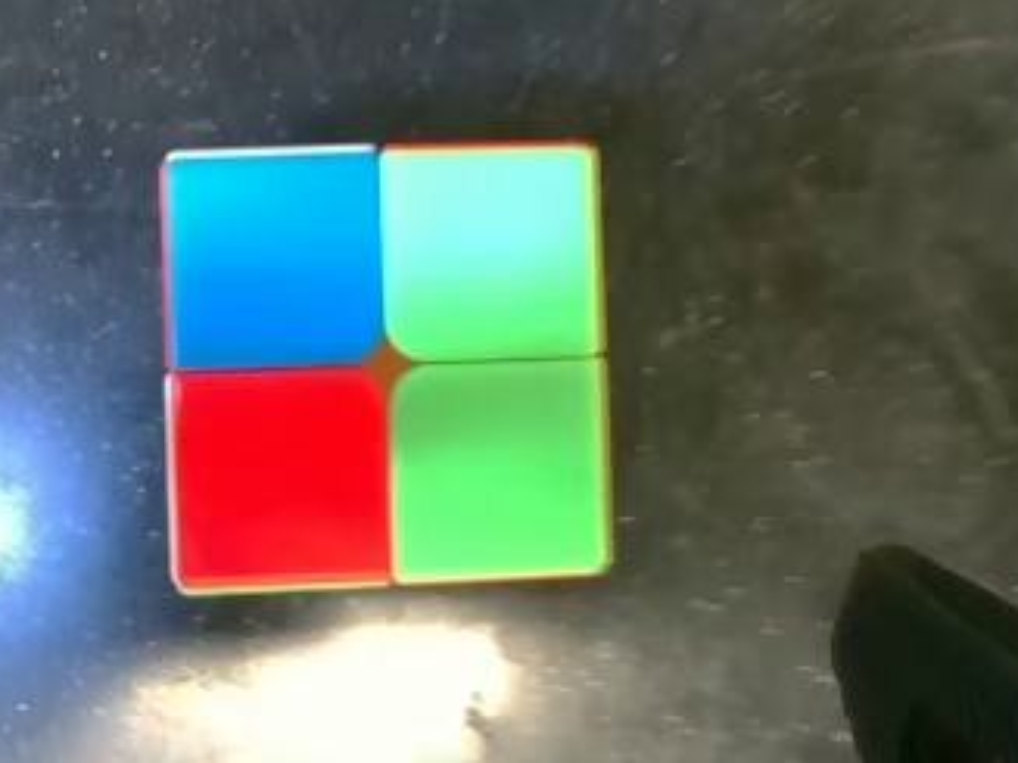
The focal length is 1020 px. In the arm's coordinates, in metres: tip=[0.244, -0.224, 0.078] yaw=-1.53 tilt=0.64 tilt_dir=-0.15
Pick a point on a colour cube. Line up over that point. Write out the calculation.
Colour cube: at (384, 272)
Going straight down, the gripper lands at: (357, 505)
Offset right in the image ≈ 0.003 m
Offset up in the image ≈ 0.026 m
Image right, in the arm's axes = (cos(yaw), sin(yaw)) = (cos(-1.53), sin(-1.53)) = (0.041, -0.999)
Image up, in the arm's axes = (-sin(yaw), cos(yaw)) = (0.999, 0.041)
Move = offset right * image right + offset up * image up = 0.003 * (0.041, -0.999) + 0.026 * (0.999, 0.041) = (0.026, -0.002) m
New position = tip + move = (0.244, -0.224) + (0.026, -0.002) = (0.270, -0.226) m
Distance to move = sqrt(0.026^2 + (-0.002)^2) = 0.026 m
Lined up to begin with (within 0.02 m)? 0.026 >= 0.02, so no
